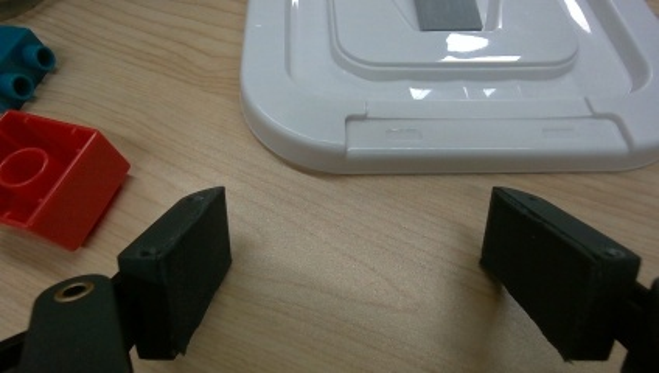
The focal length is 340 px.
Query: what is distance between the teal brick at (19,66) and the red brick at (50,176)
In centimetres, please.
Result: The segment joining the teal brick at (19,66) and the red brick at (50,176) has a length of 7.0 centimetres.
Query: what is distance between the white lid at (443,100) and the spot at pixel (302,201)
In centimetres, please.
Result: The segment joining the white lid at (443,100) and the spot at pixel (302,201) has a length of 6.1 centimetres.
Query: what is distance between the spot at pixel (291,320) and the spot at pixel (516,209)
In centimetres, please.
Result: The segment joining the spot at pixel (291,320) and the spot at pixel (516,209) has a length of 6.4 centimetres.
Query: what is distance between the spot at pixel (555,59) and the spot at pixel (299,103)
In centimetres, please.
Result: The segment joining the spot at pixel (555,59) and the spot at pixel (299,103) has a length of 10.0 centimetres.
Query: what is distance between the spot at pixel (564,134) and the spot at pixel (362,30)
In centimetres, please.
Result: The segment joining the spot at pixel (564,134) and the spot at pixel (362,30) has a length of 8.3 centimetres.
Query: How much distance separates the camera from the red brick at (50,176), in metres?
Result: The distance between the lens and the red brick at (50,176) is 0.093 metres.
